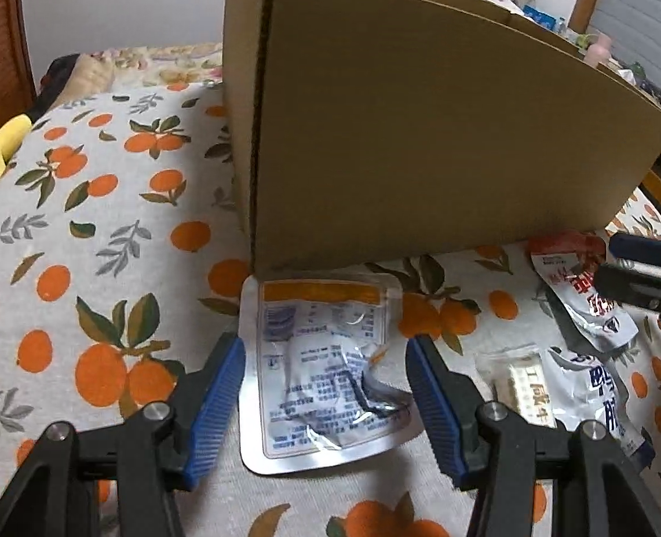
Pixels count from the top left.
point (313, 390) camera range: 0.120 m
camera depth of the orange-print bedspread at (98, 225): 0.162 m
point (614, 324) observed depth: 0.162 m
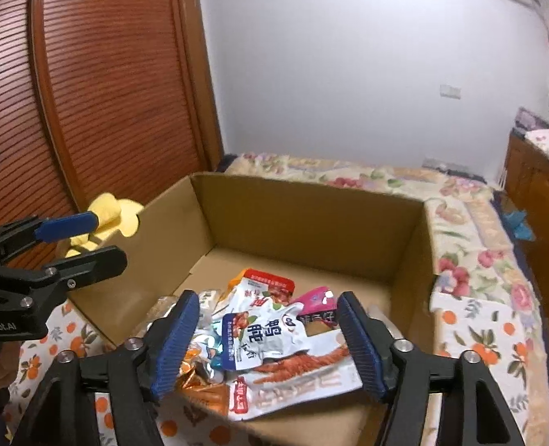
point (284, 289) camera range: 0.274 m
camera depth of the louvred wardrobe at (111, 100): 0.700 m
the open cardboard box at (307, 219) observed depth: 0.303 m
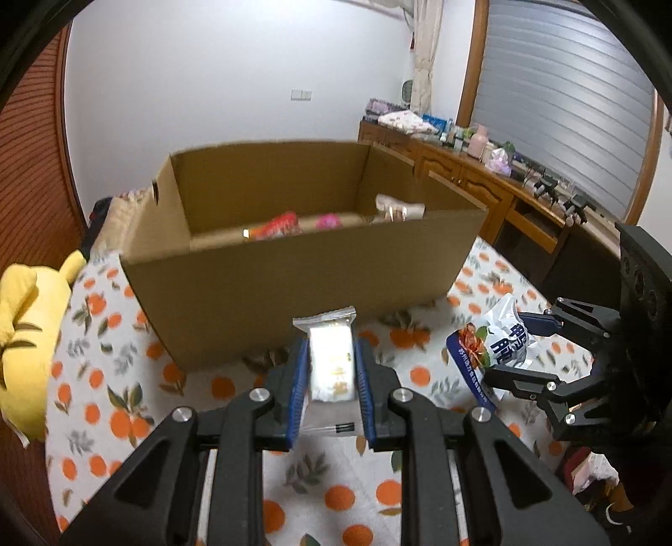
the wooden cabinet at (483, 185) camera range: 1.218 m
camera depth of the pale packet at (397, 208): 0.320 m
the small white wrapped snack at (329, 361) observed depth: 0.113 m
